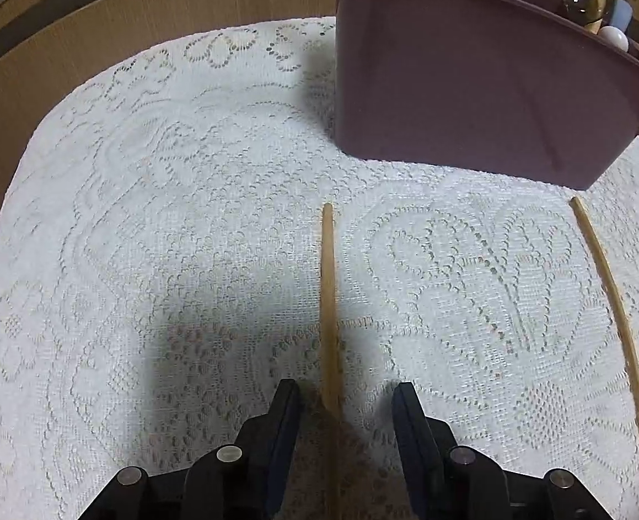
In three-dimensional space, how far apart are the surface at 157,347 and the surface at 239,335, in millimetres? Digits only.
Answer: 37
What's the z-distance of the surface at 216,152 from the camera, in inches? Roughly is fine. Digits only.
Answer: 7
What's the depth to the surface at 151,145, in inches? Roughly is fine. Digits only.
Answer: 7
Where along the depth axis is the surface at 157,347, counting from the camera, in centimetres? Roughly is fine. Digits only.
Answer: 13
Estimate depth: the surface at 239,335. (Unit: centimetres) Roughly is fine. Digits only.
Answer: 13
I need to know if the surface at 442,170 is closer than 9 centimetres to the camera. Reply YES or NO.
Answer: NO
